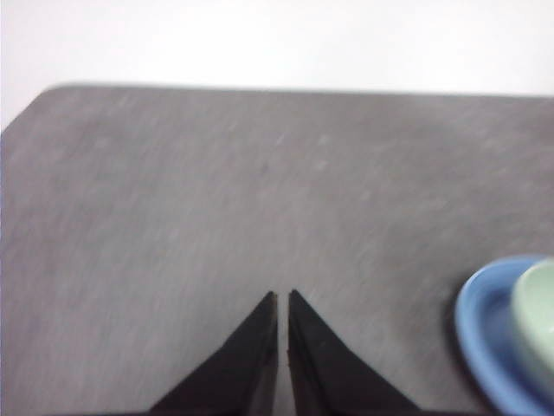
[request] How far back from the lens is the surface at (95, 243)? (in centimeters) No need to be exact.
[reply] approximately 37 centimeters
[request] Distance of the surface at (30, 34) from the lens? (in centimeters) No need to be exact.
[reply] approximately 61 centimeters
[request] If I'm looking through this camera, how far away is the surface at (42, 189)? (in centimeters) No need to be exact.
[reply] approximately 43 centimeters
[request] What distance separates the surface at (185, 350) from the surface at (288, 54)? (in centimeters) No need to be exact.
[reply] approximately 55 centimeters
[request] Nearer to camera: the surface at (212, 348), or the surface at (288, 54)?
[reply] the surface at (212, 348)
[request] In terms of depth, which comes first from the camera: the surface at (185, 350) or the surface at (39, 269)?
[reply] the surface at (185, 350)
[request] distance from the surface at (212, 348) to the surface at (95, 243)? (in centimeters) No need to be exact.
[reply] approximately 16 centimeters
